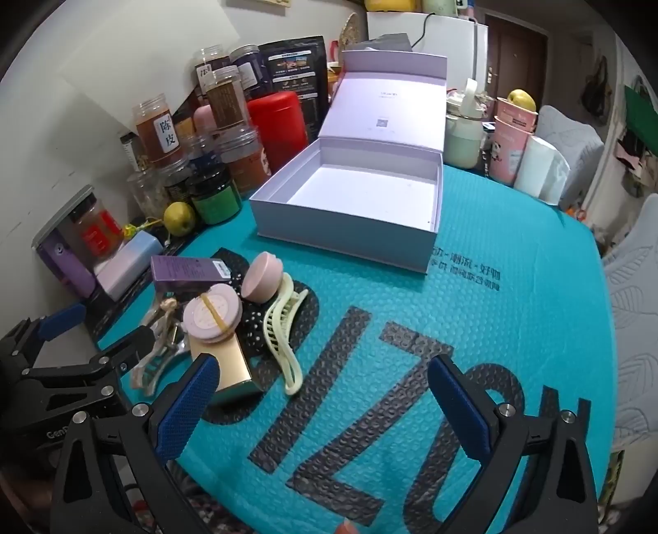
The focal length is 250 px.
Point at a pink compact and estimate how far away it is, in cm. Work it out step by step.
Pixel: (261, 280)
Opposite edges: (252, 301), (273, 254)
Size in the image = √((273 − 252)² + (301 − 254)²) = 51 px
True size ≈ 4.7 cm
Distance from the camera = focal length × true size ÷ size in the image = 250 × 4.7 ÷ 51 = 23.0 cm
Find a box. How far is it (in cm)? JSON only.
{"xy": [362, 192], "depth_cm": 37.4}
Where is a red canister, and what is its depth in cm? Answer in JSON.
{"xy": [277, 117], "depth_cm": 35.6}
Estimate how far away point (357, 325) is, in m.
0.24
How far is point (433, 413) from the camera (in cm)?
17.4
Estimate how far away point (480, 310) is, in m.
0.23
